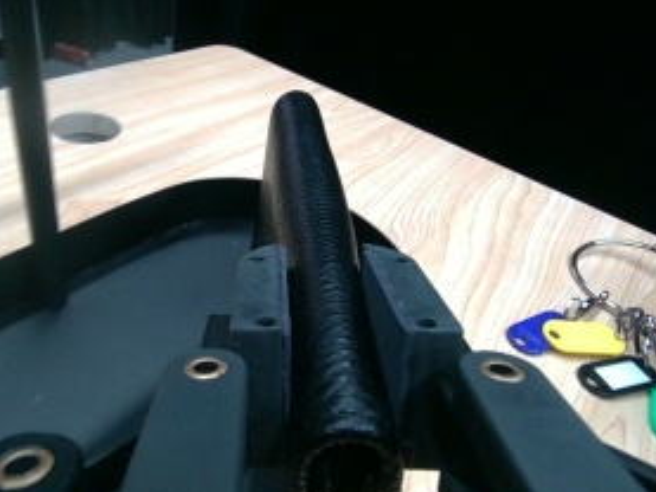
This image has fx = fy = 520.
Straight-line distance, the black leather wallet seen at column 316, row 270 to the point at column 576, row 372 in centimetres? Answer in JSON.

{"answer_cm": 22.9}

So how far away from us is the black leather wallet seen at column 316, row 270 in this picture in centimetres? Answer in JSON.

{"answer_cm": 10.8}

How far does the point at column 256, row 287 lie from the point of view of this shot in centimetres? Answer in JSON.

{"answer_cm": 9.0}

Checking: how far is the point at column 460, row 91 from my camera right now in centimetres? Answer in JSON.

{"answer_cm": 94.4}

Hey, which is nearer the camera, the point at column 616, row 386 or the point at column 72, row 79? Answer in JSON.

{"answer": "point at column 616, row 386"}

